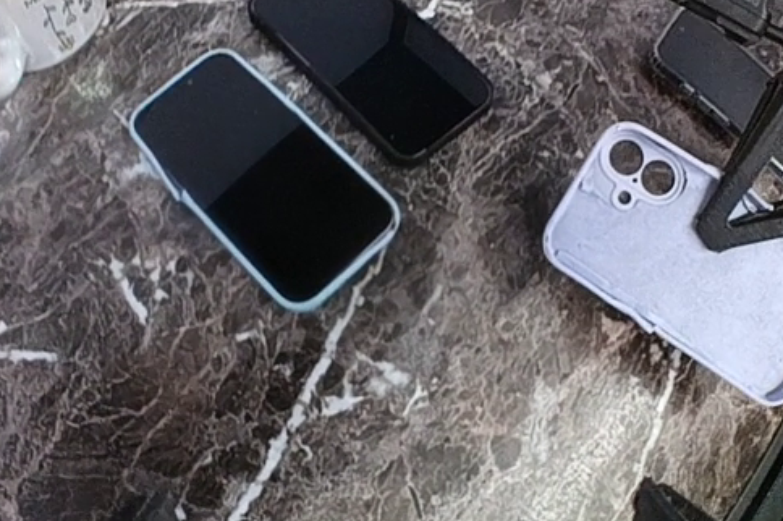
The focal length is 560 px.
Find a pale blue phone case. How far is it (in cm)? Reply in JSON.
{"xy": [177, 191], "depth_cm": 26.8}
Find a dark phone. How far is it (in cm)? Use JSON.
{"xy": [717, 75], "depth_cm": 32.2}
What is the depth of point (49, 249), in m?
0.263
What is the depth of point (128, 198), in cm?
27.7
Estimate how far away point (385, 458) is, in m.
0.244
